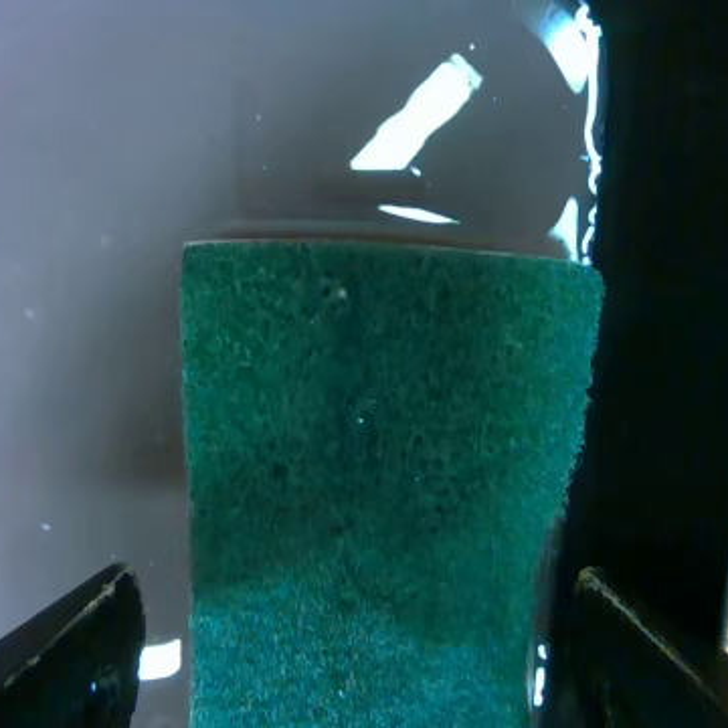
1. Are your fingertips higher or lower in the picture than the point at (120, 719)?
Higher.
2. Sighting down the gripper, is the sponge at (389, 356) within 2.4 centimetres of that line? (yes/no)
No.
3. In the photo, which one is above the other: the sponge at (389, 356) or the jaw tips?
The sponge at (389, 356).
